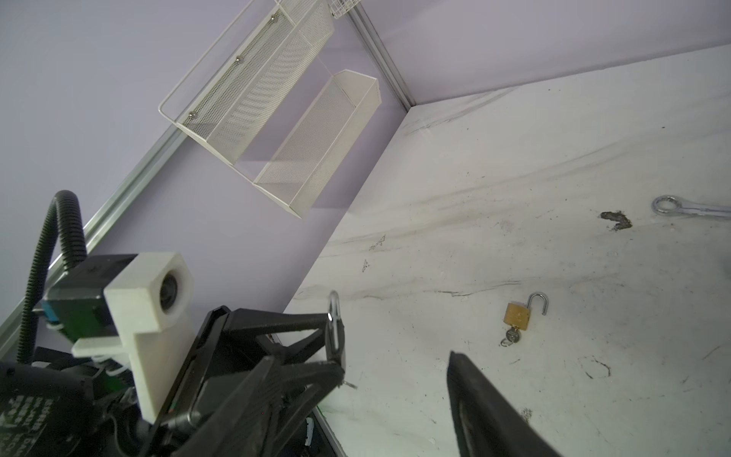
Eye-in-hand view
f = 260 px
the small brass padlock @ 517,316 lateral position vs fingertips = Right 197mm
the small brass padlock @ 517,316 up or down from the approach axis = Down
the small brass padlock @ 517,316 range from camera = 318mm
